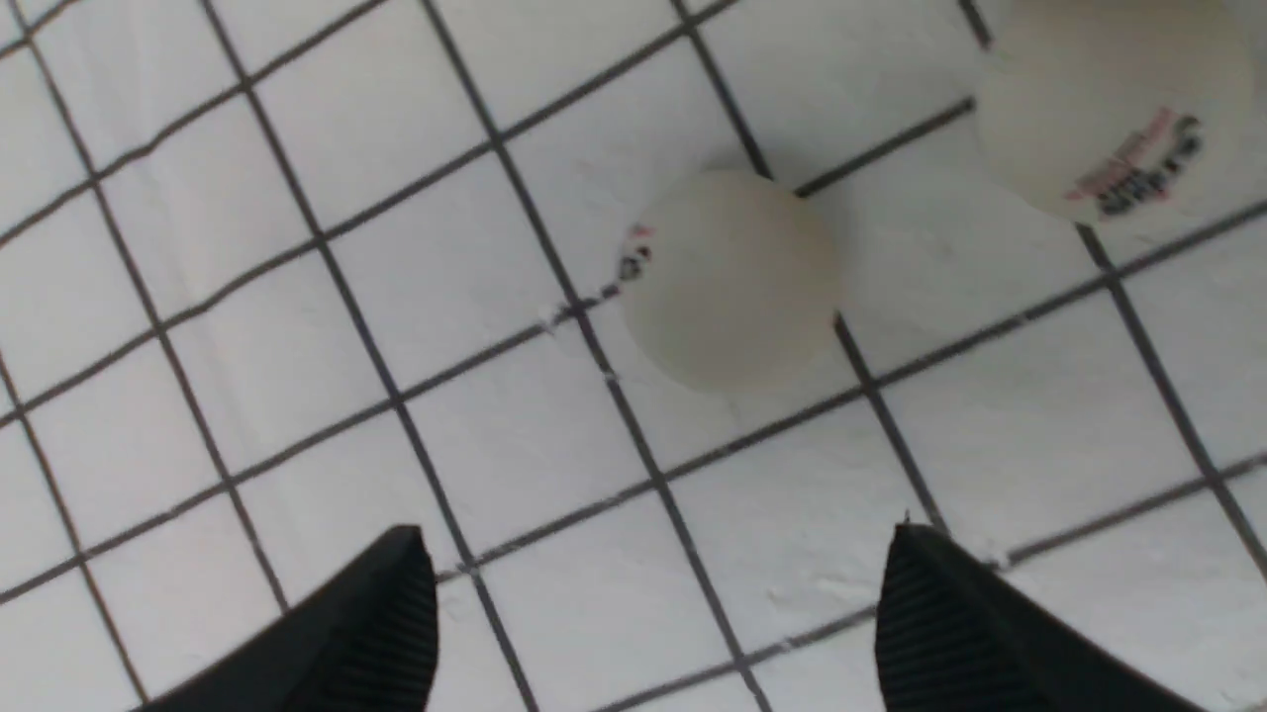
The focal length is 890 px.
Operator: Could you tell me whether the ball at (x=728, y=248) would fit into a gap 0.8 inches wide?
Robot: nope
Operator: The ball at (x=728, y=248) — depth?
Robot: It's 14.5 centimetres away.
